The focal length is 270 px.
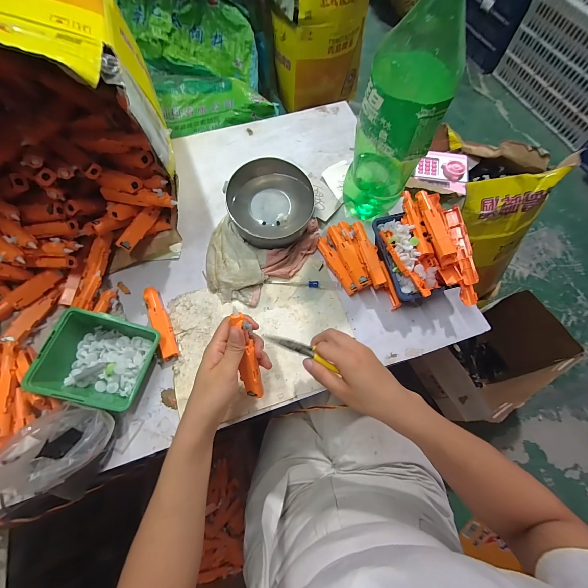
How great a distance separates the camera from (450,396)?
0.81m

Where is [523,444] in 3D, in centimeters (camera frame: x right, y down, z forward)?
(78.6, 51.6, 92.1)

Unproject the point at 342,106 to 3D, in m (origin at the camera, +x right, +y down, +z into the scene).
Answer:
(0.112, -0.436, 0.624)

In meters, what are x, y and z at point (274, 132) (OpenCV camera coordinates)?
(-0.042, -0.358, 0.595)

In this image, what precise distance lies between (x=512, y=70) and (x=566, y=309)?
1288mm

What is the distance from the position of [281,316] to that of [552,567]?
1.232 feet

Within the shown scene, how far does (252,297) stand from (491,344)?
1.03 m

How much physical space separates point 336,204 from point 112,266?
0.41 m

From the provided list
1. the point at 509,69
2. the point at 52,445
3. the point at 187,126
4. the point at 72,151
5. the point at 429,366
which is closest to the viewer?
the point at 52,445

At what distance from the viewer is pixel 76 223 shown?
15.83 inches

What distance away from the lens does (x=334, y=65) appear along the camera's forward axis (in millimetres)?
899

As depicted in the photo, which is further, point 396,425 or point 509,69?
point 509,69

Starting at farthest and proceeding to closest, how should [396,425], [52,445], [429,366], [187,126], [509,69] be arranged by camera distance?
[509,69], [429,366], [187,126], [52,445], [396,425]

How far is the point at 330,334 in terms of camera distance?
33.5cm

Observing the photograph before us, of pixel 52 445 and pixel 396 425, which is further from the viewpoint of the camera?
pixel 52 445

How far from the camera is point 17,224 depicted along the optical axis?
0.37 metres

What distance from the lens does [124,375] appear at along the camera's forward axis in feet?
1.24

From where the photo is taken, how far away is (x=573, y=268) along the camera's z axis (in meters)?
1.13

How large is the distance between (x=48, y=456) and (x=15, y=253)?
264 mm

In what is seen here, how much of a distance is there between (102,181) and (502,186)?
0.65 meters

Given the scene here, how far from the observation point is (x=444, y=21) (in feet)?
0.88

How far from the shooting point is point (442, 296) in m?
0.45

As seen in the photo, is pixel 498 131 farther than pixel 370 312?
Yes
